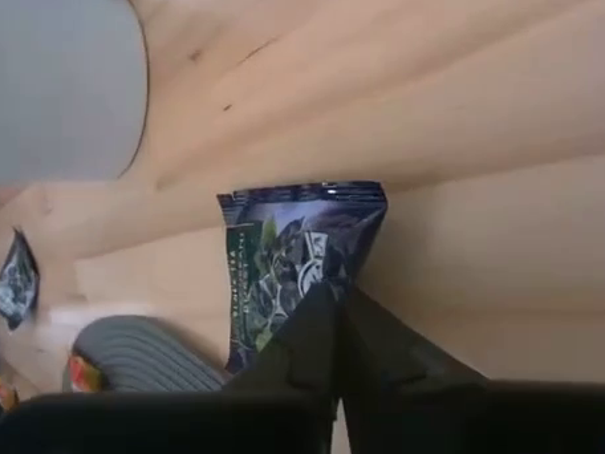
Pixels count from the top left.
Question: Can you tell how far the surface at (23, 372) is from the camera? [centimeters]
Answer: 41.1 cm

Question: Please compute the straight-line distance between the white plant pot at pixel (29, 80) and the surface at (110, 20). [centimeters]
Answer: 4.4 cm

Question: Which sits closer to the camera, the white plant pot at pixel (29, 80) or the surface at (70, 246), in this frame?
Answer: the white plant pot at pixel (29, 80)

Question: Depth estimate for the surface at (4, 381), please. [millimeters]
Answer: 471 mm

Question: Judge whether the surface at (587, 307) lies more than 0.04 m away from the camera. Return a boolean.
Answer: true

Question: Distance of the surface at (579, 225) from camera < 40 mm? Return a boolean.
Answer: false

